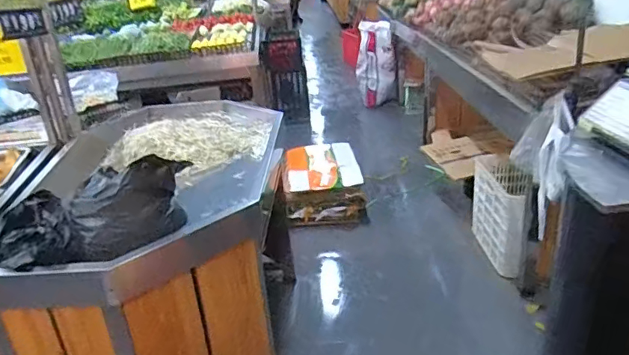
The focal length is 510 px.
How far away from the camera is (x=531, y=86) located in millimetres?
2154

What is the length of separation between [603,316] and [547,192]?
2.341ft

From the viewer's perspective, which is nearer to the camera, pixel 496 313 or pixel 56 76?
pixel 56 76

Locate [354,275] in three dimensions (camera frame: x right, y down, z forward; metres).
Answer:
(0.215, 0.540, 2.785)

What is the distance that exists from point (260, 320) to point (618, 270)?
1043mm

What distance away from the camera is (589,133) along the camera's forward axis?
153.5cm

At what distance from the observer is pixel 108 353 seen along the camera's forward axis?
1.307 m

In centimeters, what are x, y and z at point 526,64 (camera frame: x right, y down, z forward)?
(93.1, -49.4, 226.8)

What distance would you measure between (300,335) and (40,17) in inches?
65.53

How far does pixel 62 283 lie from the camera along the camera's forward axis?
121.4 centimetres

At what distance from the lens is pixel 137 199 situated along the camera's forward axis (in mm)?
1251

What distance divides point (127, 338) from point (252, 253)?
16.60 inches

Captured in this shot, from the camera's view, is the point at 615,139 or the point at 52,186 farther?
the point at 52,186

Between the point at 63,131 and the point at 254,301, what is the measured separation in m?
0.923

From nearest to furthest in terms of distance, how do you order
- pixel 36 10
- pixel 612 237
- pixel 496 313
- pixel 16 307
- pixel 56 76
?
1. pixel 16 307
2. pixel 612 237
3. pixel 36 10
4. pixel 56 76
5. pixel 496 313

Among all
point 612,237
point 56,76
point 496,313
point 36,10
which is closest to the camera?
point 612,237

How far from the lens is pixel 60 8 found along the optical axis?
177.3cm

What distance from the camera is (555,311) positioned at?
5.316ft

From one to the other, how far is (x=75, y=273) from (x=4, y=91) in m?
1.452

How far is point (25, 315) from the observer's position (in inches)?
48.79

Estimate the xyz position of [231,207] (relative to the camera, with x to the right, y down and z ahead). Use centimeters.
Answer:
(-23.7, 8.4, 142.7)

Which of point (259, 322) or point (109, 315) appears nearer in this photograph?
point (109, 315)

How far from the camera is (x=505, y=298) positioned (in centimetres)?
258.2
